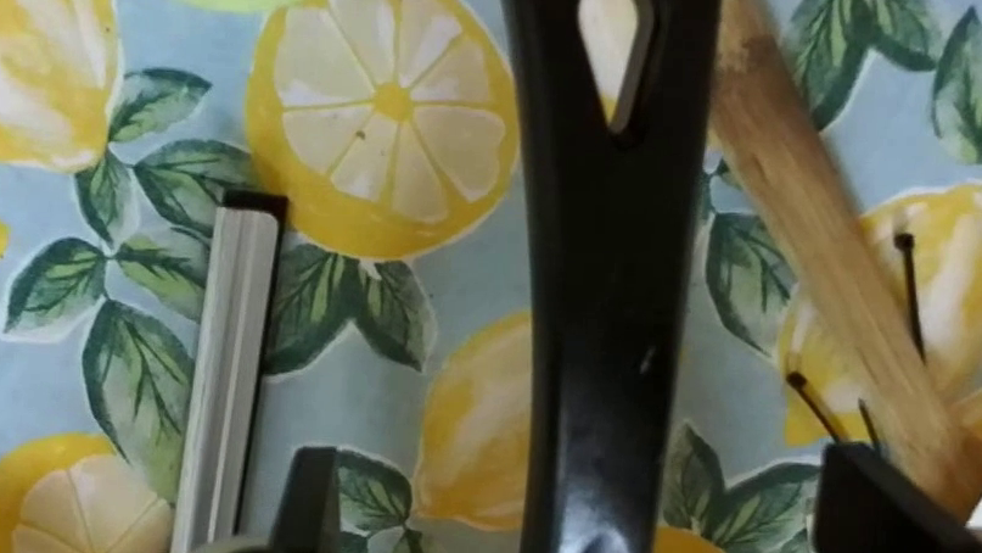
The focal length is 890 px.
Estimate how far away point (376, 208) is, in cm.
25.1
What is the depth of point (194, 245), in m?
0.248
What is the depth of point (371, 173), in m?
0.249
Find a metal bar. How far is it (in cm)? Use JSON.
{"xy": [228, 362], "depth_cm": 24.8}
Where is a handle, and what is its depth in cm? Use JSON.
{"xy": [605, 325], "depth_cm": 15.1}
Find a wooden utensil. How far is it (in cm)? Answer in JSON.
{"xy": [830, 239], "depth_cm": 26.5}
